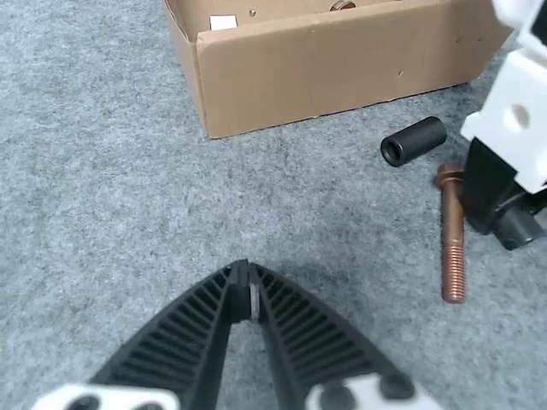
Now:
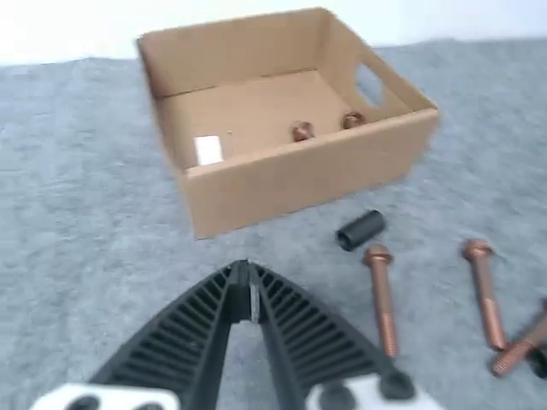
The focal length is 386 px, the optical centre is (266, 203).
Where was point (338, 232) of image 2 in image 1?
[384, 142]
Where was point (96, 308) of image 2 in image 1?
[81, 212]
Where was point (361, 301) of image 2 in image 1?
[409, 226]
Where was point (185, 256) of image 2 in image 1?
[193, 158]
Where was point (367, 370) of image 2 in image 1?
on the gripper
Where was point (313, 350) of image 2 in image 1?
on the gripper
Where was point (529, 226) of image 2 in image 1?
out of view
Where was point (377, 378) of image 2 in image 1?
on the gripper
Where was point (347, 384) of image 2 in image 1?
on the gripper
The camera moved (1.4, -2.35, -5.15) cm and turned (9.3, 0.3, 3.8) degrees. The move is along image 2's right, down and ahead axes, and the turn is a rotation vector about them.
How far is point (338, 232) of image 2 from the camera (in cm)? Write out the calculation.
Match in image 1: (384, 142)
Lens distortion: small
With the camera's turn undone = (384, 142) rotated by (-9.3, -0.3, -3.8) degrees = (378, 198)
Parallax in x = 378 − 338 = 40 px
Pixels from centre = 378 − 266 = 112 px
Depth = (focal length × move right − pixels from centre × move ahead) / parallax = (386 × 1.4 − 112 × (-5.15)) / 40 = (540.4 − (-576.8)) / 40 = 1117.2 / 40 = 27.9 cm
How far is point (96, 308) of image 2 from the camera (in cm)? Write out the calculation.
Match in image 1: (81, 212)
Lens distortion: small
With the camera's turn undone = (81, 212) rotated by (-9.3, -0.3, -3.8) degrees = (78, 288)
Parallax in y = 288 − 308 = -20 px
Pixels from centre = 288 − 203 = 85 px
Depth = (focal length × move down − pixels from centre × move ahead) / parallax = (386 × (-2.35) − 85 × (-5.15)) / (-20) = (-907.1 − (-437.75)) / (-20) = -469.35 / (-20) = 23.5 cm
